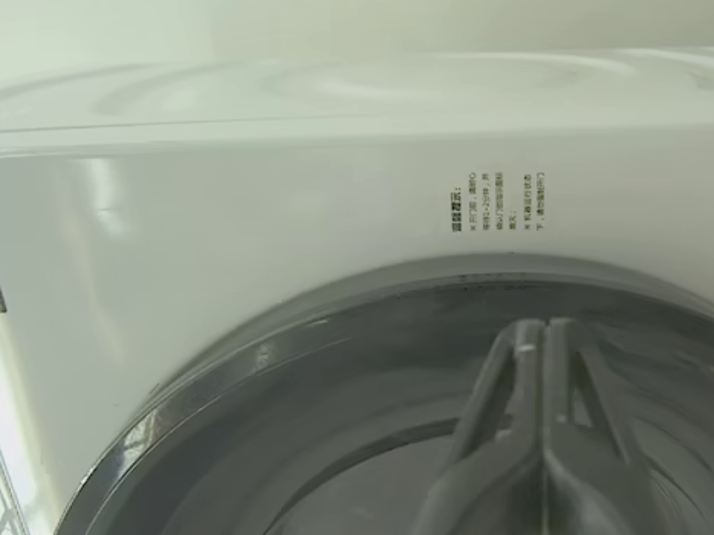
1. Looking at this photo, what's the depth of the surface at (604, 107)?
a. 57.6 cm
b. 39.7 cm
b. 39.7 cm
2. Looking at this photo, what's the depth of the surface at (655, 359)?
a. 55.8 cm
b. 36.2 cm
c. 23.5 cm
b. 36.2 cm
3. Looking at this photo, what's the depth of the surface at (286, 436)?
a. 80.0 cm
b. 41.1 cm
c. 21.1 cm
b. 41.1 cm
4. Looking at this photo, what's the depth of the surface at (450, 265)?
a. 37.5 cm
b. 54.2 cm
a. 37.5 cm
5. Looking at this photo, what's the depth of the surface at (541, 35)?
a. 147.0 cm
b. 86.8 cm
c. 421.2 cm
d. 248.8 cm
b. 86.8 cm
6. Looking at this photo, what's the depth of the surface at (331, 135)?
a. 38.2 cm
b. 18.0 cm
a. 38.2 cm
